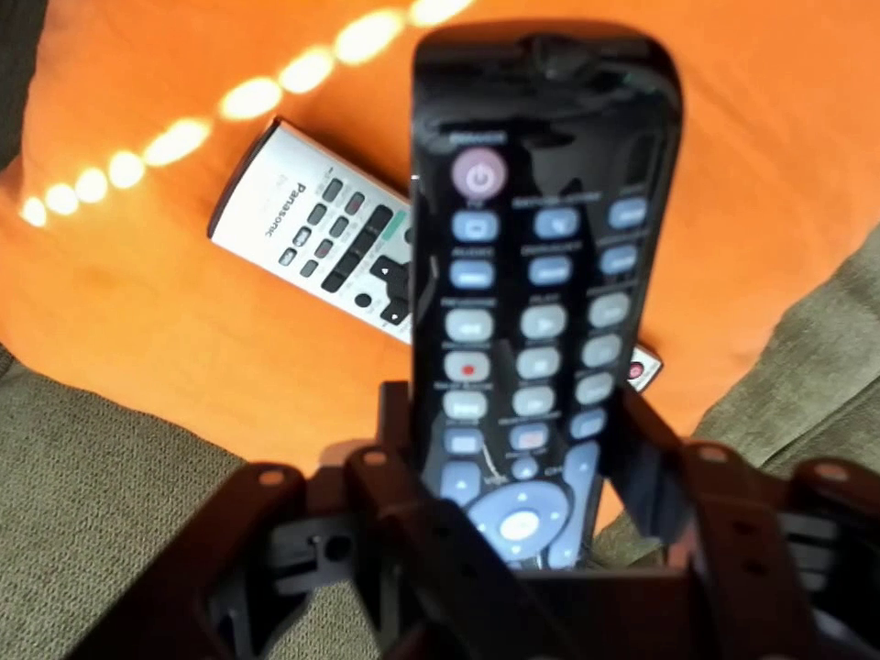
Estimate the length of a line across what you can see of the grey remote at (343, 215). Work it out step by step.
True size ≈ 4.9 cm
Endpoints: (304, 289), (367, 173)
Size in the image = √((367 − 304)² + (289 − 173)²) = 132 px
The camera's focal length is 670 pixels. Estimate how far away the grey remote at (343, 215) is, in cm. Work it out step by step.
Depth = focal length × true size ÷ size in the image = 670 × 4.9 ÷ 132 = 24.9 cm
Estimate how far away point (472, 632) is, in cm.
7.5
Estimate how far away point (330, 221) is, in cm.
23.5
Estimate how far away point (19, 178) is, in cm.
28.0
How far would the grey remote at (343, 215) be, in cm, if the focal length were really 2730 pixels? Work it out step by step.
Depth = focal length × true size ÷ size in the image = 2730 × 4.9 ÷ 132 = 101.3 cm
